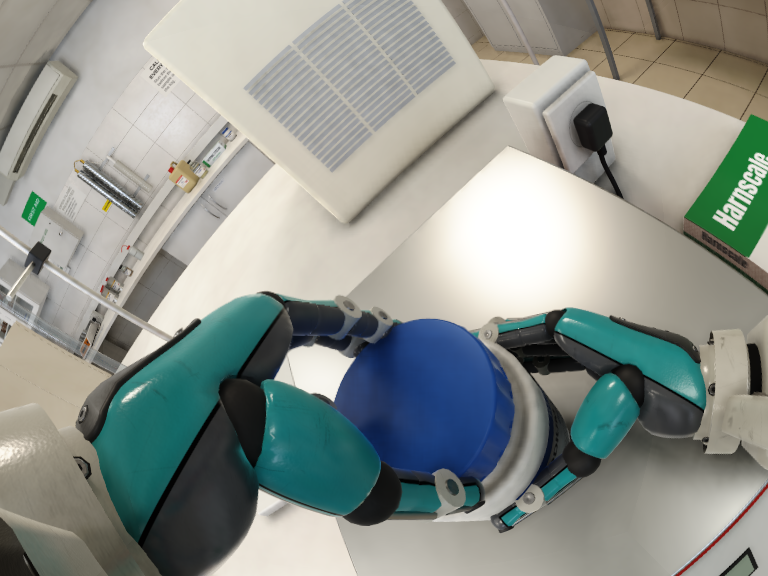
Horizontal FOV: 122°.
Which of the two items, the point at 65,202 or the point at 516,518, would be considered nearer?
the point at 516,518

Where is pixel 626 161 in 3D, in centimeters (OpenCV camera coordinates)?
(29.6, -15.5, 35.3)

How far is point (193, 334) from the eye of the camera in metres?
0.062

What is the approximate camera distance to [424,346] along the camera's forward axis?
114 mm

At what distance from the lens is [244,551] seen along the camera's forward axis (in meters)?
0.397

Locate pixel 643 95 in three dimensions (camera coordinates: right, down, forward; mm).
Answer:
(377, -280, 375)

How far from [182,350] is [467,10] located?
370.4 centimetres

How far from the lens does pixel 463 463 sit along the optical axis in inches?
3.34

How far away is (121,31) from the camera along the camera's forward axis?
1713 millimetres

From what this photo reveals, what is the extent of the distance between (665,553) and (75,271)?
392.4 centimetres

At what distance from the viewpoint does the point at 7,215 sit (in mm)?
1941

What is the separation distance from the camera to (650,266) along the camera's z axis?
17.4 cm

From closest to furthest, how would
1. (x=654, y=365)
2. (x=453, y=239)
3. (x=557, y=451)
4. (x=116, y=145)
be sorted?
(x=654, y=365) < (x=557, y=451) < (x=453, y=239) < (x=116, y=145)

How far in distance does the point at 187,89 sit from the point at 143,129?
18.85 inches

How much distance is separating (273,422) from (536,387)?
0.325 ft

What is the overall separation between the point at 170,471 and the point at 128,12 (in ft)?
10.666

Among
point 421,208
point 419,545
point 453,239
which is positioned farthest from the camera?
point 421,208

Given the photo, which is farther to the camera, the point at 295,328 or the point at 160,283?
the point at 160,283

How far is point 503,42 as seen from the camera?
2.280 m

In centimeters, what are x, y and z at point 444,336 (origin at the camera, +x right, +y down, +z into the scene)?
(1.9, 1.5, 11.1)

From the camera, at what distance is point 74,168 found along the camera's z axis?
2.104m

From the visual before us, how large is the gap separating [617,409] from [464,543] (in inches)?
4.99

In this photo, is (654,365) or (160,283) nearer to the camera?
(654,365)
